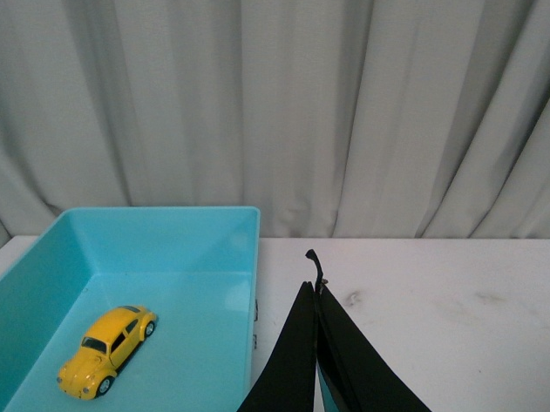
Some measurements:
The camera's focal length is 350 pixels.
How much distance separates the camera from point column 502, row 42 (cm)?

About 38.5 cm

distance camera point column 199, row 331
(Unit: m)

About 0.395 m

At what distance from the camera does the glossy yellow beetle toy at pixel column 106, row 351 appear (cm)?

About 32.8 cm

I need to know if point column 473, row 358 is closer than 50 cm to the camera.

Yes

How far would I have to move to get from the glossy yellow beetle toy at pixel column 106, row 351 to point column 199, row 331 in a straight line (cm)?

About 10.0 cm

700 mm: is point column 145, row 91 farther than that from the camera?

No

